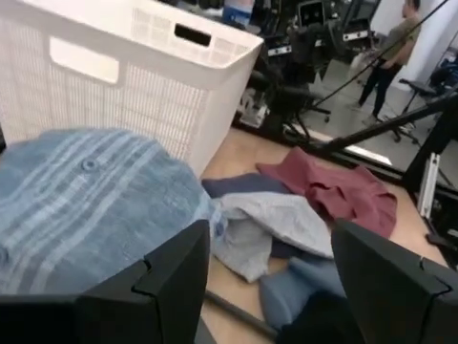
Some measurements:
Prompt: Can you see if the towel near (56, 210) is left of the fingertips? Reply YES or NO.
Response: YES

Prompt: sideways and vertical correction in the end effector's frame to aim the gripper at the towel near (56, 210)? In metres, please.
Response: left: 0.156 metres, then down: 0.055 metres

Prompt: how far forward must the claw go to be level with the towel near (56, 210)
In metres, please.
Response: roughly 0.123 metres

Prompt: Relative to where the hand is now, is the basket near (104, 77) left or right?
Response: left

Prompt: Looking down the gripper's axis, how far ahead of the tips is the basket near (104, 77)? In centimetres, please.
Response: roughly 25.9 centimetres

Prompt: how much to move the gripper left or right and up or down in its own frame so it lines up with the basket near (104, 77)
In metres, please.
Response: left: 0.161 metres, then up: 0.040 metres

